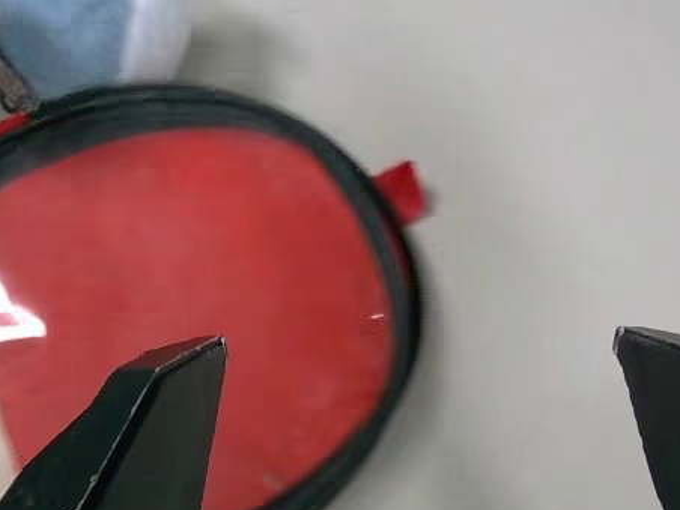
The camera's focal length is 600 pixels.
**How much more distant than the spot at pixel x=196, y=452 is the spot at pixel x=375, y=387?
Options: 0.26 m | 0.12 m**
0.12 m

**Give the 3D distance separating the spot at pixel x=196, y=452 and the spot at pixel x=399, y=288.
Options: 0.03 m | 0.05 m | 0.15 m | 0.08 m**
0.15 m

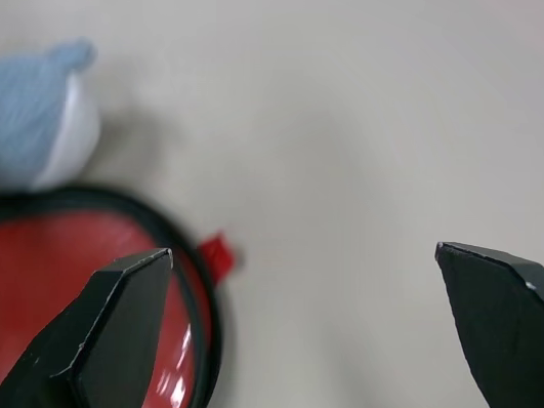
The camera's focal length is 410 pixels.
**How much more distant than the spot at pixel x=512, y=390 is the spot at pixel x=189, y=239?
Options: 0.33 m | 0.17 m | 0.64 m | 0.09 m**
0.17 m

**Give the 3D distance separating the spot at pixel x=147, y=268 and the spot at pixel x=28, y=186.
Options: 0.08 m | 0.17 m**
0.17 m

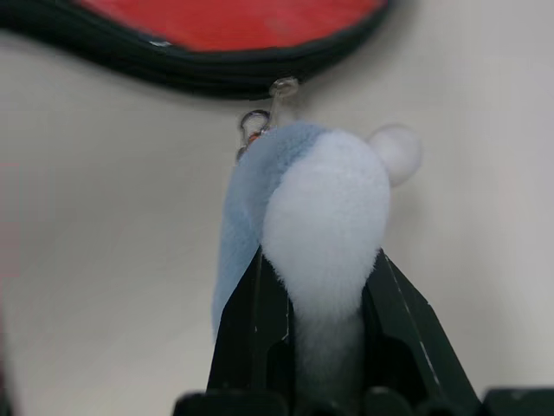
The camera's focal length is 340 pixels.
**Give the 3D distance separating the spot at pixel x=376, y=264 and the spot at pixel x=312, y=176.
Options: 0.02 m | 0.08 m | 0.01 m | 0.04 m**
0.02 m

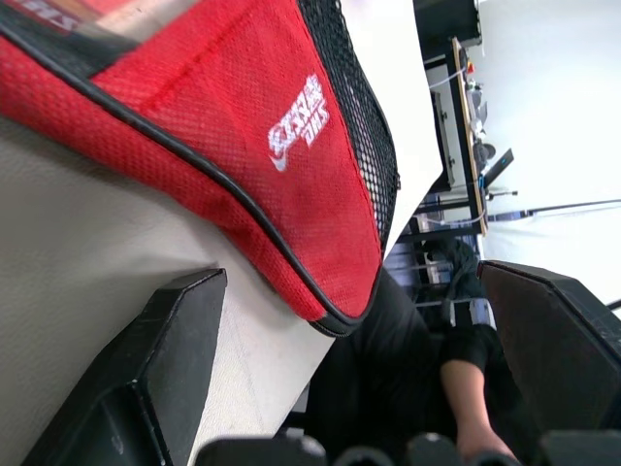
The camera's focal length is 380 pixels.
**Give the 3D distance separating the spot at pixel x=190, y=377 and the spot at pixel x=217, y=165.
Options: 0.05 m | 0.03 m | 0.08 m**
0.05 m

